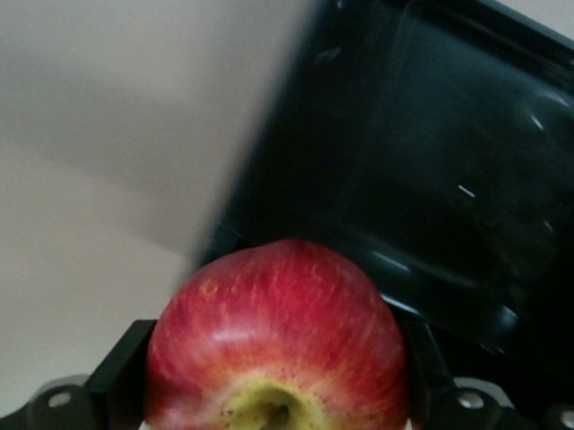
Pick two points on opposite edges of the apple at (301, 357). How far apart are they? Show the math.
Physical span ≈ 6.8 cm
Edges: (148, 357), (405, 357)
Span in the image = 405 - 148 = 257 px
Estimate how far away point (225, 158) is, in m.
0.41
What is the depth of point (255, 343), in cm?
12.3
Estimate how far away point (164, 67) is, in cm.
39.7
